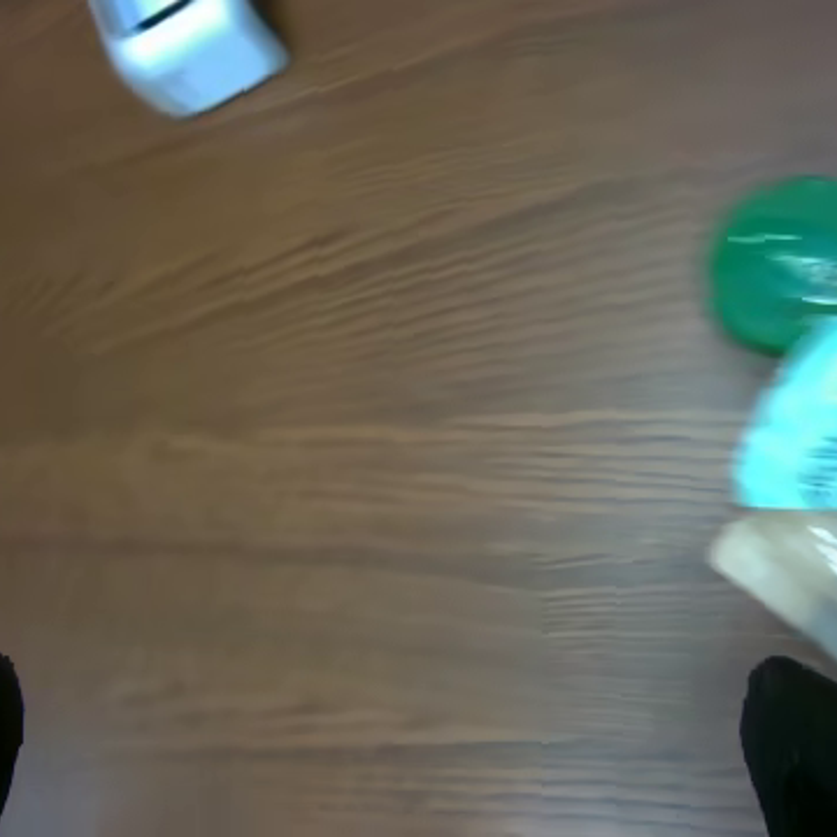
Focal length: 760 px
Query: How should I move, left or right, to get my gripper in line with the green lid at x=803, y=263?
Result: Right.
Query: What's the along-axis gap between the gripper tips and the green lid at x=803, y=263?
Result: Around 19.6 centimeters.
